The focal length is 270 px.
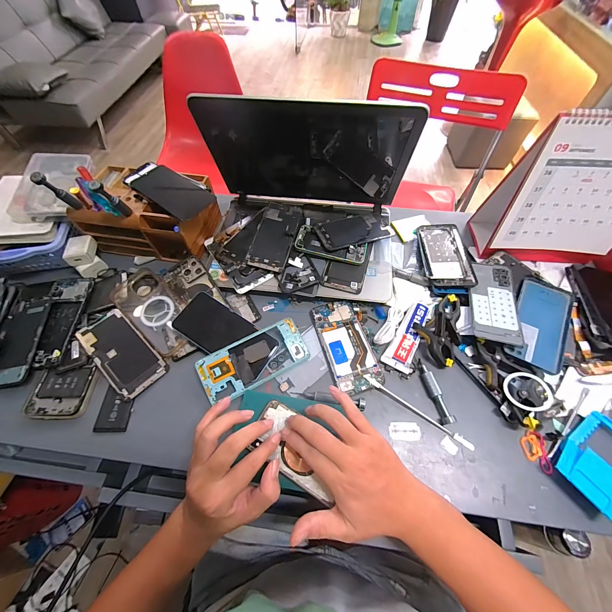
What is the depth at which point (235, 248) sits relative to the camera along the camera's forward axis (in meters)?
0.507

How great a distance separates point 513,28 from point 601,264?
2.160 meters

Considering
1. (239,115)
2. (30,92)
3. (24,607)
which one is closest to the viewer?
(239,115)

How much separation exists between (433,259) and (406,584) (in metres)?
0.566

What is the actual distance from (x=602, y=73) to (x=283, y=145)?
1906 mm

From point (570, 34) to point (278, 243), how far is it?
2.369 meters

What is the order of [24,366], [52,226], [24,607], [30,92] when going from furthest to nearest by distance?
[30,92], [24,607], [52,226], [24,366]

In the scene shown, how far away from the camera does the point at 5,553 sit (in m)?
0.865

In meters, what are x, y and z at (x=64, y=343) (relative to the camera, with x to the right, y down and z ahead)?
(-0.378, 0.058, 0.422)

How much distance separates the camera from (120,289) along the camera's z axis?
0.476m

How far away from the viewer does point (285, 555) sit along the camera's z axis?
48.4cm

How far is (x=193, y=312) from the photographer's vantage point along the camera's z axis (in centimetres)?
43.7

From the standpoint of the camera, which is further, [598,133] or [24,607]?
[24,607]

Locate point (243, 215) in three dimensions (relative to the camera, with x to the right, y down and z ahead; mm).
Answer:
(-131, -190, 566)

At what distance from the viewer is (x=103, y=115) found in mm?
1883

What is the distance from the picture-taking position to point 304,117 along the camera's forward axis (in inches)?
21.82

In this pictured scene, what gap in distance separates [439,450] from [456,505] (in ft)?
0.196

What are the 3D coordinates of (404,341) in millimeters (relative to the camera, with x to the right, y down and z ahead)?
(153, 56, 418)

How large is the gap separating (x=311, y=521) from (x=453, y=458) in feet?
0.686

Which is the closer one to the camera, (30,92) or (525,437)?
(525,437)

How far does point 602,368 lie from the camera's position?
397mm

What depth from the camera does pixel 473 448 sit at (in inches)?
14.31

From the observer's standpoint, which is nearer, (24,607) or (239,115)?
(239,115)
